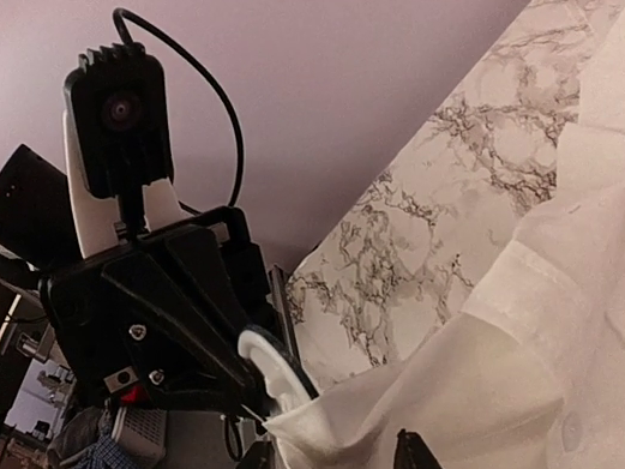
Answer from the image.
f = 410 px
(1) What's the distance from my viewpoint to the spot at pixel (x=192, y=142), in inches? Digits only.
Solution: 23.7
(2) distance camera the spot at pixel (x=76, y=217)
(in inches) Digits only.
Solution: 6.2
(3) Does the spot at pixel (x=391, y=318) or the spot at pixel (x=121, y=190) sit farther from the camera?
Solution: spot at pixel (x=391, y=318)
(4) The spot at pixel (x=118, y=436) is how far from the camera, in inches? Digits only.
Solution: 23.4
(5) Depth reading at the spot at pixel (x=211, y=42), in inches? Digits only.
Solution: 21.6
(6) Depth to the spot at pixel (x=46, y=412), please. (in inches) Digits only.
Solution: 115.5
(7) Distance of the spot at pixel (x=121, y=190) relative to the spot at pixel (x=211, y=42), in inches? Digits only.
Solution: 19.1
